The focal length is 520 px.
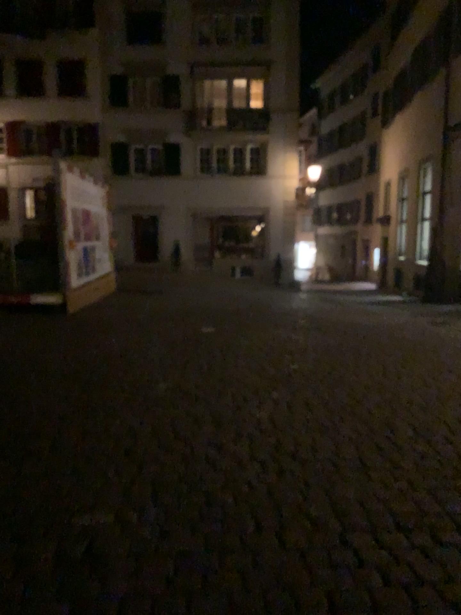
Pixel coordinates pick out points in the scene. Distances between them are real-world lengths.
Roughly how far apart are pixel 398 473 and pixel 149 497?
4.79 feet

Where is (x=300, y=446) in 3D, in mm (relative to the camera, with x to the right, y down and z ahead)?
(465, 961, 3412)

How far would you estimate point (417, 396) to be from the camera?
448 cm

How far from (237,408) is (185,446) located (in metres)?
0.86

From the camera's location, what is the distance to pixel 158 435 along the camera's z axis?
3.55 m

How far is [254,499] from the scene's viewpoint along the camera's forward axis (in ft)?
8.93

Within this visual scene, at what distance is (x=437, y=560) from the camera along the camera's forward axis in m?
2.26

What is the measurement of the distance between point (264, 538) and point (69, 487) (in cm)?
110

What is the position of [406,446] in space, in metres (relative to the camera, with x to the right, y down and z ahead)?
(1.17, 0.97, 3.44)

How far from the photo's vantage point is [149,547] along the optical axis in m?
2.28

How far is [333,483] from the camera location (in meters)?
2.93

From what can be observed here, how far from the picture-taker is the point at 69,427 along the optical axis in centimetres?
361

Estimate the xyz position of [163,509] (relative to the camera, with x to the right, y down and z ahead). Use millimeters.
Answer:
(-335, 1054, 2619)

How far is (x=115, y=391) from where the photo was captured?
4430 millimetres

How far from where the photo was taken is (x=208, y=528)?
2451 millimetres
